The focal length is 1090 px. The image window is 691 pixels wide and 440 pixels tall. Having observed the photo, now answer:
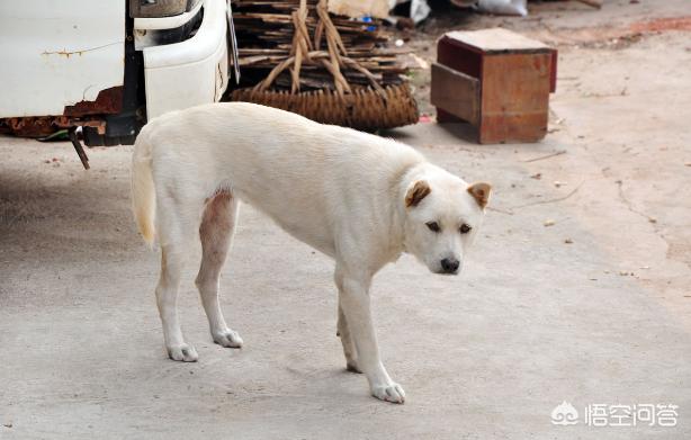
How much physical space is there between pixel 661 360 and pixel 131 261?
104 inches

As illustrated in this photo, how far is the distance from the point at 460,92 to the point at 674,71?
2643 millimetres

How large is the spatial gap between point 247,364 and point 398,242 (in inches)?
34.4

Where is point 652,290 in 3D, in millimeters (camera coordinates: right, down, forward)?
(1472, 340, 5242)

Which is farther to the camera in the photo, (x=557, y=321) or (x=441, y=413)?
(x=557, y=321)

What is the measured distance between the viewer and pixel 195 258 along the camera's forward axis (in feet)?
18.6

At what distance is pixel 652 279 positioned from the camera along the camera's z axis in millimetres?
5387

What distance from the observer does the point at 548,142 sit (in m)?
7.95

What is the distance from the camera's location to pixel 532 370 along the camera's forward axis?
171 inches

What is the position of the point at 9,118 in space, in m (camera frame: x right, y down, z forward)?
(-1.53, -0.46, 4.97)

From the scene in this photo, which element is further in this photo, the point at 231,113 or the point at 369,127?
the point at 369,127

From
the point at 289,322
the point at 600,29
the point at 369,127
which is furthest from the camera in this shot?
the point at 600,29

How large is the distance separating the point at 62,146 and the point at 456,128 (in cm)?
294

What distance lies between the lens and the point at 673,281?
537 cm

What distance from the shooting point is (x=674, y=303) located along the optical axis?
5.08 m

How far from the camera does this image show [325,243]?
418cm

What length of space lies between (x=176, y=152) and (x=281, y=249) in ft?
5.36

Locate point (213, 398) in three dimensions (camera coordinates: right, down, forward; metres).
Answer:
(-0.49, 0.67, 4.08)

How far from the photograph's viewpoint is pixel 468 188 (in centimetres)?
387

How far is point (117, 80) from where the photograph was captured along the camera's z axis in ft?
16.3

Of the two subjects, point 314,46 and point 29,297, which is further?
point 314,46

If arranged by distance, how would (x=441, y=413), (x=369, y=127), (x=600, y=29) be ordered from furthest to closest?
(x=600, y=29), (x=369, y=127), (x=441, y=413)

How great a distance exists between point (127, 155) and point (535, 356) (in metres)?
3.70
